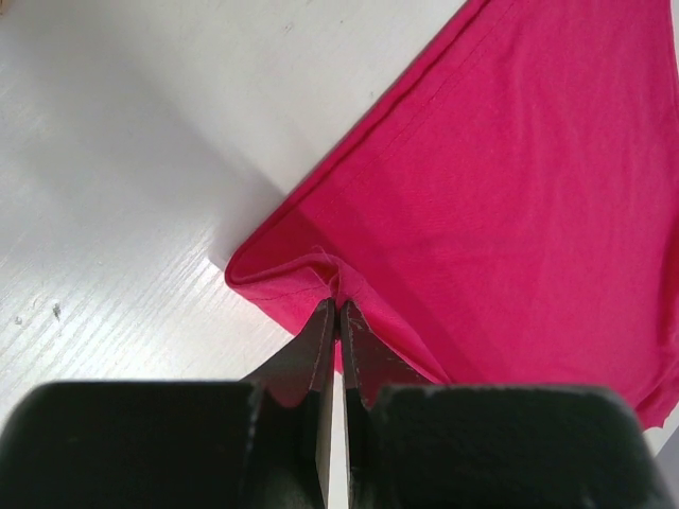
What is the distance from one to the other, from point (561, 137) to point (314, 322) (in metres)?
0.254

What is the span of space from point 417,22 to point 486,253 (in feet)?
0.503

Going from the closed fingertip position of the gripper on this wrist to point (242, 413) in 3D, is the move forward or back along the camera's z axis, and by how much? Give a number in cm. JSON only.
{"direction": "back", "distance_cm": 11.4}

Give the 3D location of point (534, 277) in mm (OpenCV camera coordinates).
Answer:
(150, 13, 324)

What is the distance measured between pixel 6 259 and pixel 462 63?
233mm

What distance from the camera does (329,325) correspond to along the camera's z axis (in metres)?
0.118

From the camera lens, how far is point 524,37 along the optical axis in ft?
0.797

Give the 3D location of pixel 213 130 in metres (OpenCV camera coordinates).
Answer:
(-0.055, -0.056, 0.178)

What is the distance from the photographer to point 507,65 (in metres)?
0.243

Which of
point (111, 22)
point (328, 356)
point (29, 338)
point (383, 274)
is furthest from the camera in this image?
point (383, 274)

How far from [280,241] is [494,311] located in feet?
0.609

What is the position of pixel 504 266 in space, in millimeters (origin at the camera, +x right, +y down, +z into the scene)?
(118, 4, 301)

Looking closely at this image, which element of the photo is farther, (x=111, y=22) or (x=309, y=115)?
(x=309, y=115)

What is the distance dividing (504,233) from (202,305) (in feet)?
0.675

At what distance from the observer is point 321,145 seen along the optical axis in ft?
0.670

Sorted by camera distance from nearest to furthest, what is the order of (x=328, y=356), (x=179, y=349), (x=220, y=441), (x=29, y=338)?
(x=220, y=441) < (x=328, y=356) < (x=29, y=338) < (x=179, y=349)

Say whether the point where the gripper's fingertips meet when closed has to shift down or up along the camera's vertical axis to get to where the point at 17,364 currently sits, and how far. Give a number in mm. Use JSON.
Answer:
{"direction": "down", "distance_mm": 26}

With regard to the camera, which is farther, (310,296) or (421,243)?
(421,243)

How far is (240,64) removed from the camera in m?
0.175

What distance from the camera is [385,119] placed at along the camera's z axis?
0.216 meters

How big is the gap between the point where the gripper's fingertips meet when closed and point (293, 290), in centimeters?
5.9

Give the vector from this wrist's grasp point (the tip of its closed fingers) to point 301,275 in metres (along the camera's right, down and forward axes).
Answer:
(-0.017, -0.011, 0.046)

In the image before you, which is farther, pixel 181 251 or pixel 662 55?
pixel 662 55

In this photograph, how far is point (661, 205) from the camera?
1.260 feet

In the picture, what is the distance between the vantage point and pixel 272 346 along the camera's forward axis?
0.229 meters

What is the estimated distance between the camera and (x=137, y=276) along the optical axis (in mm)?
183

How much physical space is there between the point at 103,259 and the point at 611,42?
1.107 feet
